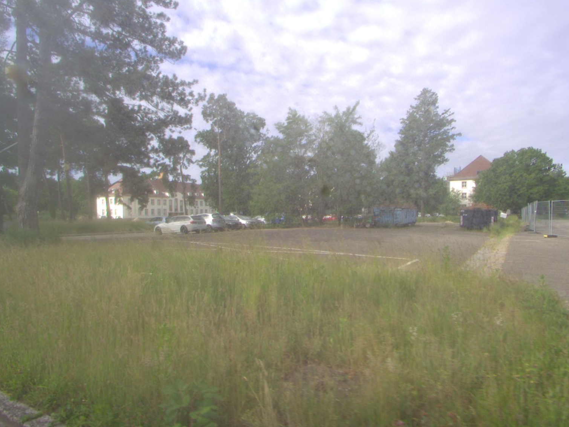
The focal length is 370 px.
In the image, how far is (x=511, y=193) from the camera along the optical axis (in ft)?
228

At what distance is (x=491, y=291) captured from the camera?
5.47 metres

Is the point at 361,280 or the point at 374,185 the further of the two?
the point at 374,185

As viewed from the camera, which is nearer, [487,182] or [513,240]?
[513,240]

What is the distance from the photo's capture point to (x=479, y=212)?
27.8m

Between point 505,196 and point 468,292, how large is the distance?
7014 centimetres

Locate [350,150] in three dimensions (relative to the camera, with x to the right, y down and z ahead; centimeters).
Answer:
(540, -489, 3012)

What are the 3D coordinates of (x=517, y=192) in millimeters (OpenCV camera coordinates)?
(43014, -3607, 66912)

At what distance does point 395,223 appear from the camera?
3135cm

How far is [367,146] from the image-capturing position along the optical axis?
31.6 metres

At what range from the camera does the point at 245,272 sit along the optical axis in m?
5.86

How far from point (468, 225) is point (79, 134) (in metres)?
27.2

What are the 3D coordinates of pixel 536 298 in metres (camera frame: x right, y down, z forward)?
(3.63, 1.18, 5.19)

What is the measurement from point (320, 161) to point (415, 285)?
28859 millimetres

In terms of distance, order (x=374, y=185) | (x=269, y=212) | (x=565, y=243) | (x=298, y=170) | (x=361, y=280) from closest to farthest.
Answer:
(x=361, y=280) → (x=565, y=243) → (x=374, y=185) → (x=298, y=170) → (x=269, y=212)

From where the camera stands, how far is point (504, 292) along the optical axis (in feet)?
18.3

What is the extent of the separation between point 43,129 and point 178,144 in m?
5.63

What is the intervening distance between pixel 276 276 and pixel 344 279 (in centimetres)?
108

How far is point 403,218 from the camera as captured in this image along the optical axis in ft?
104

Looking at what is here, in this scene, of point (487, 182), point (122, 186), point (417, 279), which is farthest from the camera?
point (487, 182)

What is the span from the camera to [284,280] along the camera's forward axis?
213 inches

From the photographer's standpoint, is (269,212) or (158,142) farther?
(269,212)

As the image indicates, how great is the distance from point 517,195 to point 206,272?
261ft
